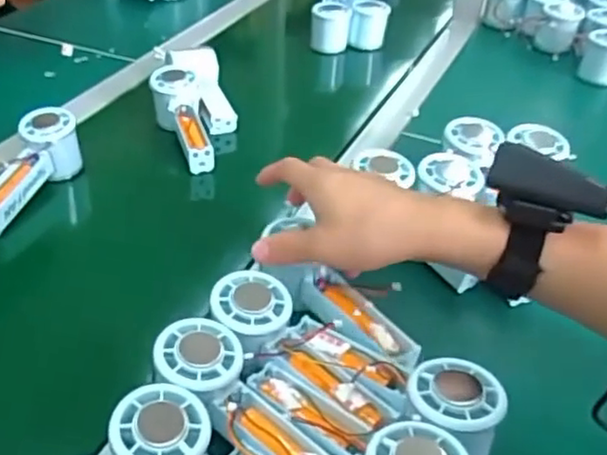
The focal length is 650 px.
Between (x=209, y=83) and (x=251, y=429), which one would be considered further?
(x=209, y=83)

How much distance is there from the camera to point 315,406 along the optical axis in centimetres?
42.1

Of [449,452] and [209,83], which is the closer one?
[449,452]

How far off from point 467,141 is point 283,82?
31.88 inches

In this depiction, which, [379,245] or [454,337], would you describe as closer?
[379,245]

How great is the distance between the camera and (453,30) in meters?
1.09

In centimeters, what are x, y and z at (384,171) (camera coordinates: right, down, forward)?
(7.2, -5.2, 60.9)

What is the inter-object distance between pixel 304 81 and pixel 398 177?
87.8 centimetres

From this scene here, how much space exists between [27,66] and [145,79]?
0.22 m

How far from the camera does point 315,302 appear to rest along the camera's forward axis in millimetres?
511

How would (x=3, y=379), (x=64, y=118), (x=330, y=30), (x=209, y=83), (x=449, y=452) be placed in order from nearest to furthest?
1. (x=449, y=452)
2. (x=64, y=118)
3. (x=209, y=83)
4. (x=330, y=30)
5. (x=3, y=379)

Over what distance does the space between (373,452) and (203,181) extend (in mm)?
401

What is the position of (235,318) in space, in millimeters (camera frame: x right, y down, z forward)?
(-47, 63, 441)

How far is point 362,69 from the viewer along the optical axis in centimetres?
103.4

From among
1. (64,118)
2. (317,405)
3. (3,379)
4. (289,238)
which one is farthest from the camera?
(3,379)

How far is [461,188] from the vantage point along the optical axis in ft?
1.94

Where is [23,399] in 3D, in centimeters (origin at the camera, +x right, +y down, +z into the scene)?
(-51.4, 31.6, 113.3)

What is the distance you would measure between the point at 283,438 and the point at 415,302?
0.20 m

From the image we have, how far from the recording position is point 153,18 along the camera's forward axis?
1.10 meters

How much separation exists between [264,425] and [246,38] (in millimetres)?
1080

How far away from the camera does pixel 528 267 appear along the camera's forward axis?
42.0cm

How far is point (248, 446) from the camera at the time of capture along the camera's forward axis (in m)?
0.39

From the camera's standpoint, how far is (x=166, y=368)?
399 millimetres
